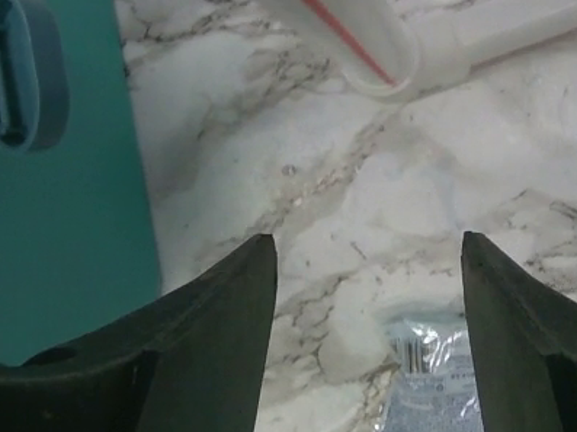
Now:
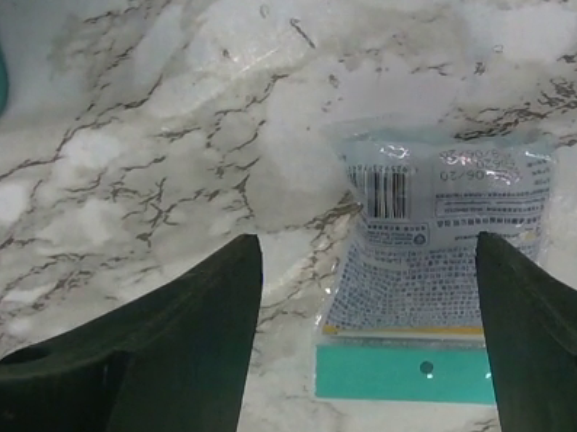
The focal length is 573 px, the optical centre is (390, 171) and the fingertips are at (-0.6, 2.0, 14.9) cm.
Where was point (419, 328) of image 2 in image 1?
out of view
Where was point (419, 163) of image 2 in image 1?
[437, 335]
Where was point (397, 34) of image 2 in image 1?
[419, 250]
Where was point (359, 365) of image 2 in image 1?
out of view
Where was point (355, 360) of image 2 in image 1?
out of view
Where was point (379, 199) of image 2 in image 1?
[412, 360]
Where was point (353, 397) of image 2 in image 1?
out of view
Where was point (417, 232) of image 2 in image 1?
[438, 382]
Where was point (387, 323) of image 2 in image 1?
out of view
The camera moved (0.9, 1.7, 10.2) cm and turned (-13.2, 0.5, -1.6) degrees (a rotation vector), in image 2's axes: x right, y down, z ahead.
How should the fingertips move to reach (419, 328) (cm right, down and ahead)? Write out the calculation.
Match in image 1: out of view, so can't triangulate
Estimated depth ≈ 19.6 cm
Right of the camera = (x - centre x) * depth / focal length = (419 - 390) * 19.6 / 573 = 1.0 cm
Down from the camera = (y - centre y) * depth / focal length = (328 - 171) * 19.6 / 573 = 5.4 cm
From the fingertips = (right, down, depth) - fingertips = (1.0, 5.4, 19.6) - (-0.6, 2.0, 14.9) = (1.6, 3.4, 4.7) cm
Between the fingers? no
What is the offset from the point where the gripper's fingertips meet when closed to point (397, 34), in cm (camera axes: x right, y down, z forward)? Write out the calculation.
Match in image 1: (419, 250)
Lens distortion: small
With the camera's turn undone = (419, 250) rotated by (13.2, -0.5, 1.6) degrees = (413, 118)
Shift in y = 118 - 34 = 84 px
Pixels from centre = 118 - 171 = -53 px
Depth = (focal length * move down - pixels from centre * move ahead) / shift = (573 * 1.7 - (-53) * 10.2) / 84 = (974.1 - (-540.6)) / 84 = 1514.7 / 84 = 18.0 cm
Right of the camera = (x - centre x) * depth / focal length = (397 - 390) * 18.0 / 573 = 0.2 cm
Down from the camera = (y - centre y) * depth / focal length = (34 - 171) * 18.0 / 573 = -4.3 cm
From the fingertips = (right, down, depth) - fingertips = (0.2, -4.3, 18.0) - (-0.6, 2.0, 14.9) = (0.8, -6.3, 3.1) cm
Between the fingers? no
